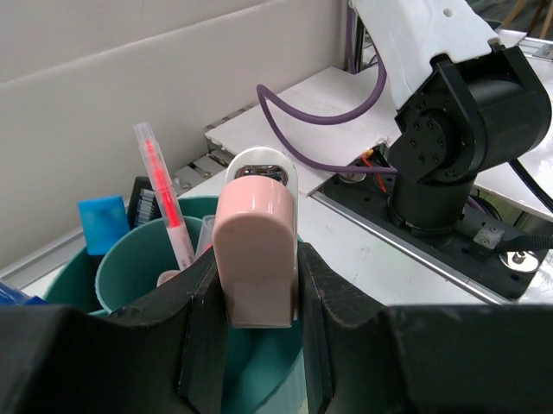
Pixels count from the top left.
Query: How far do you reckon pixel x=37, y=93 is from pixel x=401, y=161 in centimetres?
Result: 32.9 centimetres
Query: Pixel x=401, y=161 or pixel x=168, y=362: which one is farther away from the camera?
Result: pixel x=401, y=161
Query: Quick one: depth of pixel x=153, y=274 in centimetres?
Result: 18.4 centimetres
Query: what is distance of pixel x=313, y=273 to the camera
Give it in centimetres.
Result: 10.4 centimetres
